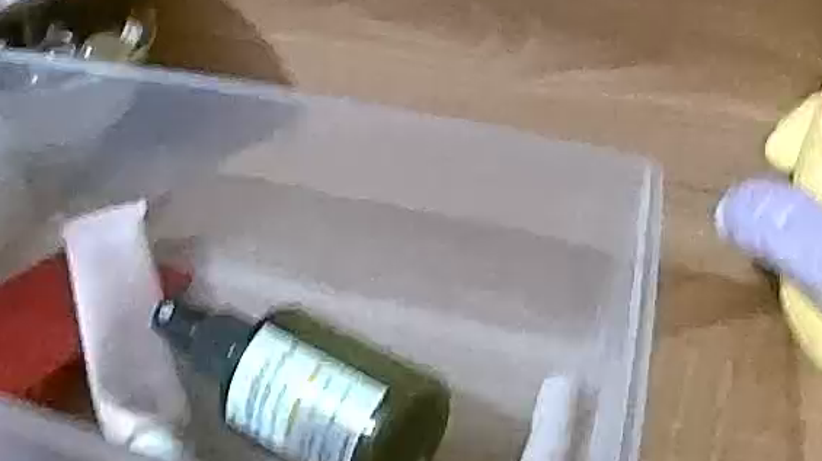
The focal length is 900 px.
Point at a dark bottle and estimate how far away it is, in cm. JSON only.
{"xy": [314, 394], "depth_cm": 23.1}
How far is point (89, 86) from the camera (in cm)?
31.8
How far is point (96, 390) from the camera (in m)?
0.26
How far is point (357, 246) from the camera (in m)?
0.32
